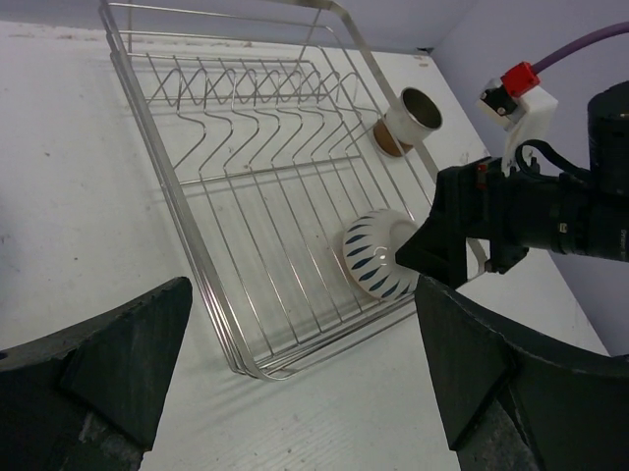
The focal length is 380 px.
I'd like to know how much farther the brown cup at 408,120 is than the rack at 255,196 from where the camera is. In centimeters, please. The depth gap between the rack at 255,196 and the farther brown cup at 408,120 is 7.5 cm.
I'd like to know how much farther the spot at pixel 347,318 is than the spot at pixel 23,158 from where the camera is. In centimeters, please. The depth gap between the spot at pixel 23,158 and the farther spot at pixel 347,318 is 9.8 cm.
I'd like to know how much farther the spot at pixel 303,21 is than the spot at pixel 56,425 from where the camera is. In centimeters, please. The depth gap between the spot at pixel 56,425 and the farther spot at pixel 303,21 is 52.1 cm.
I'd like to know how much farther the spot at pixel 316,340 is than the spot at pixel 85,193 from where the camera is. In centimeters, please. The depth gap between the spot at pixel 85,193 and the farther spot at pixel 316,340 is 5.5 cm.
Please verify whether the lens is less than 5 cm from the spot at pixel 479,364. No.
